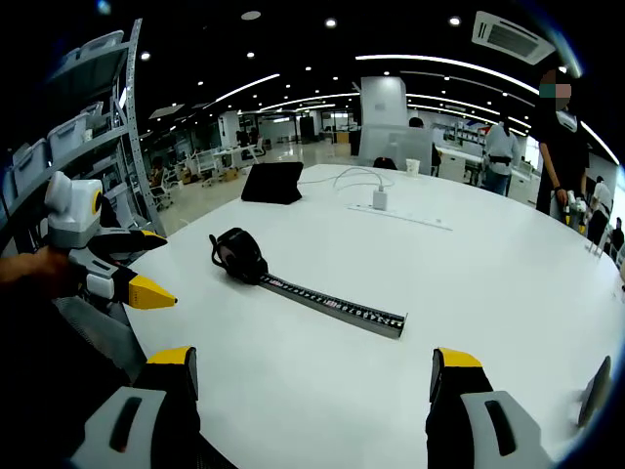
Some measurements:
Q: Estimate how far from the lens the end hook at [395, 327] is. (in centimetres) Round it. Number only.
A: 23
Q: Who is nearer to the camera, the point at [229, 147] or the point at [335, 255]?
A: point at [335, 255]
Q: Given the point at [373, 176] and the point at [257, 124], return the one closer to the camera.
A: point at [373, 176]
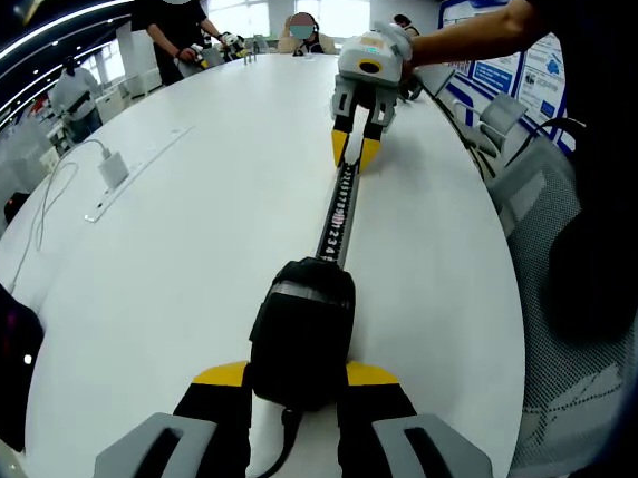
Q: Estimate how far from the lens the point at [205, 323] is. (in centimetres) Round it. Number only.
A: 17
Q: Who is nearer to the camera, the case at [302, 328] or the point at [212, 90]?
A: case at [302, 328]
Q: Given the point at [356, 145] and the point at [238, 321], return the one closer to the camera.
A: point at [238, 321]
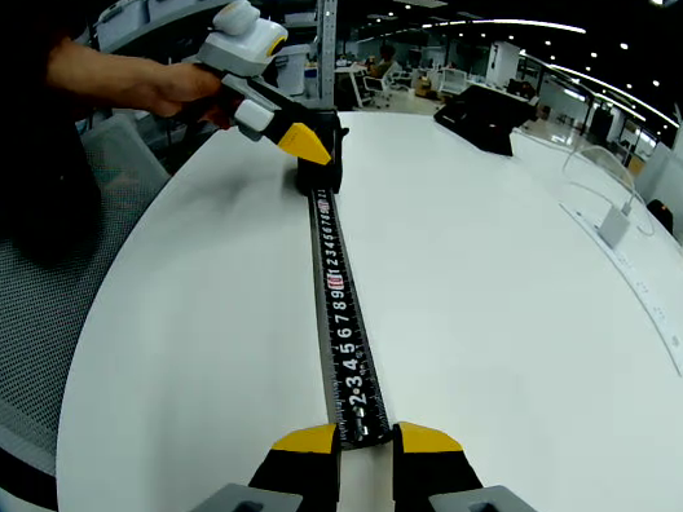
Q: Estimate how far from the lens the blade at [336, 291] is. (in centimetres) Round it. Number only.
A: 17
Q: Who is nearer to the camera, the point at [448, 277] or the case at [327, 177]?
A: point at [448, 277]
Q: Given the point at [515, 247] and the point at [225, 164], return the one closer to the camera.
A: point at [515, 247]
